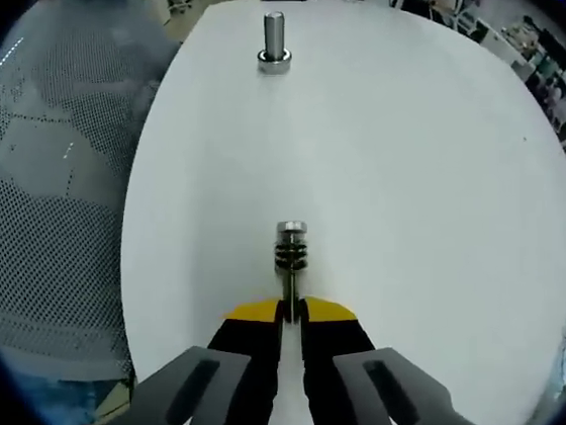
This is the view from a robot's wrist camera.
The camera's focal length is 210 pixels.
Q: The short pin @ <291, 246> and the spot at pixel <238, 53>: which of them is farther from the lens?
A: spot at pixel <238, 53>
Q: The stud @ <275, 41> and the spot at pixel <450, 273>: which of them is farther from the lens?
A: stud @ <275, 41>
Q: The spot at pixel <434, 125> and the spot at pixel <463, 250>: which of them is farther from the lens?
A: spot at pixel <434, 125>
